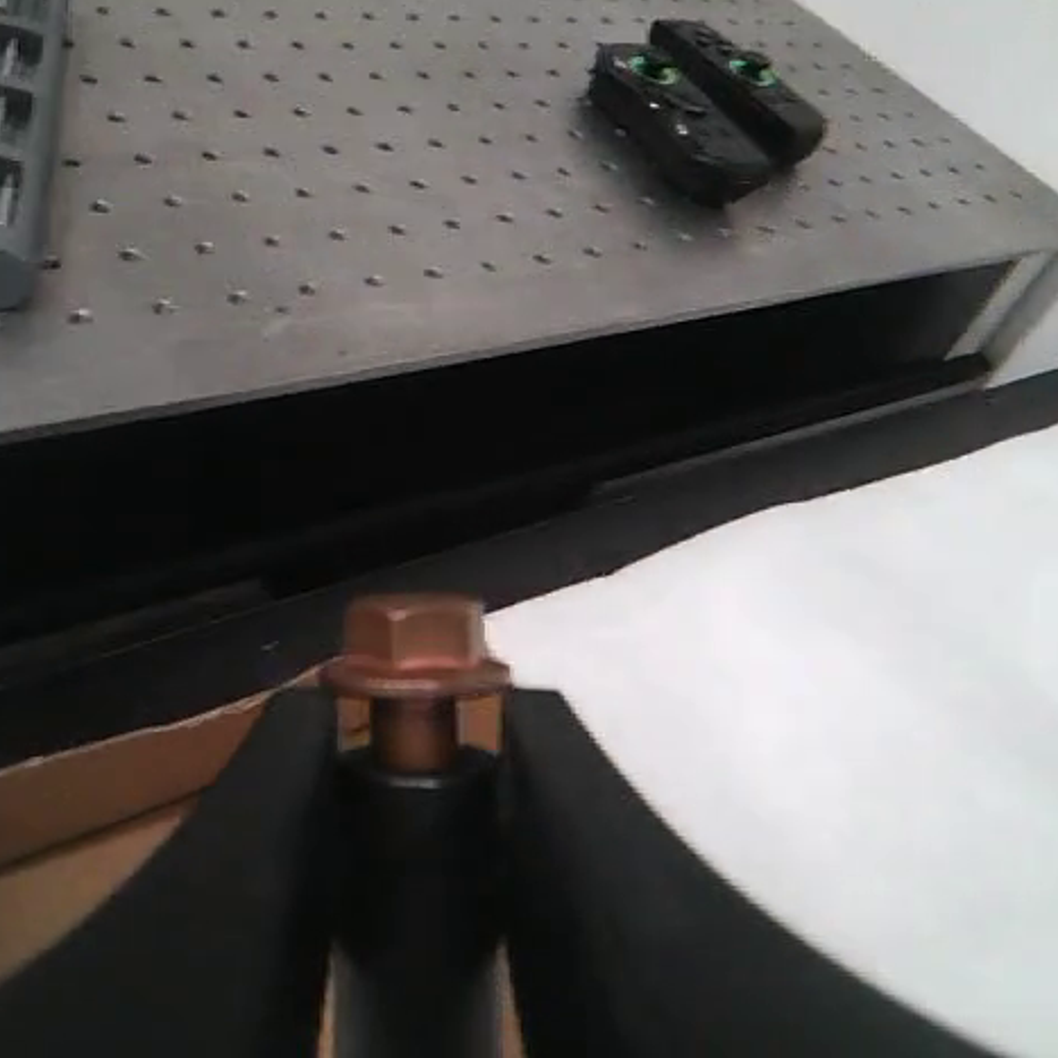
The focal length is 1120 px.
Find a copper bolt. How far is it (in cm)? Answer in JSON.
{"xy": [413, 655], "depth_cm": 10.9}
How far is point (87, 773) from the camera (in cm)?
25.1
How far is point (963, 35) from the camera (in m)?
0.607
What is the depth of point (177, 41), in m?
0.413
